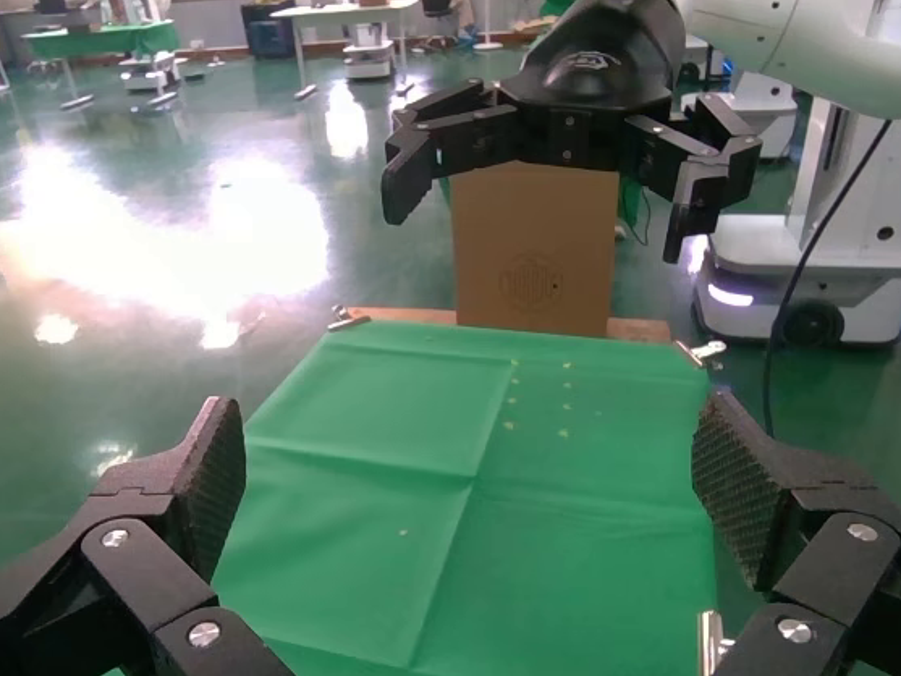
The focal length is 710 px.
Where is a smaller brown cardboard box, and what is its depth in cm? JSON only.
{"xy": [532, 211], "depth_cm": 168.5}
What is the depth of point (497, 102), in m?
0.33
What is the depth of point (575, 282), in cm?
178.1
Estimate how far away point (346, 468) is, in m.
0.85
